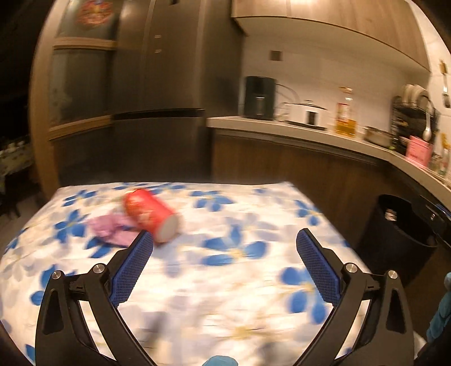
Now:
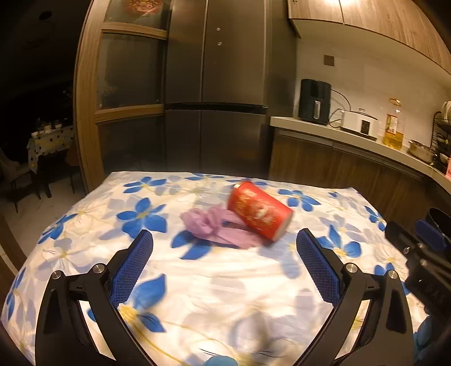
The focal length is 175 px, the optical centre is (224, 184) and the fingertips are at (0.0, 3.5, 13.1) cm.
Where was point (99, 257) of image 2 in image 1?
[38, 258]
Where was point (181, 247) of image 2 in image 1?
[90, 249]
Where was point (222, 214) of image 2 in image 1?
[119, 219]
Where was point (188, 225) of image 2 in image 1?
[94, 230]
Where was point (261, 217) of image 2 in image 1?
[141, 220]
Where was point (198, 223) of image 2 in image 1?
[96, 228]
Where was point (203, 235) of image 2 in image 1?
[103, 238]
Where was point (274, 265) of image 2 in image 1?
[157, 265]
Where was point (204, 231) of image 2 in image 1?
[102, 234]
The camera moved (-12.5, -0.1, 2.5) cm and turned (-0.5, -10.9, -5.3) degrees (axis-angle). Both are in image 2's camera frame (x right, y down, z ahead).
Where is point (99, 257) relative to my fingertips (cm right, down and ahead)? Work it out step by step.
Same point in image 1: (38, 258)
Lens distortion: too large to triangulate
Depth ≈ 17.3 cm
Right of the camera ≈ -16.8 cm
Down from the camera ≈ 9.7 cm
Offset = (right, down, depth) - fingertips = (-16.8, 9.7, 17.3) - (0.0, 3.5, 13.1) = (-16.8, 6.2, 4.2) cm
Between the fingers? no
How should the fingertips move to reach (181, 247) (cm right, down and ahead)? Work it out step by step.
Same point in image 1: (90, 249)
Lens distortion: too large to triangulate
Depth ≈ 22.3 cm
Right of the camera ≈ -5.9 cm
Down from the camera ≈ 8.7 cm
Offset = (right, down, depth) - fingertips = (-5.9, 8.7, 22.3) - (0.0, 3.5, 13.1) = (-5.9, 5.2, 9.2) cm
Between the fingers? no
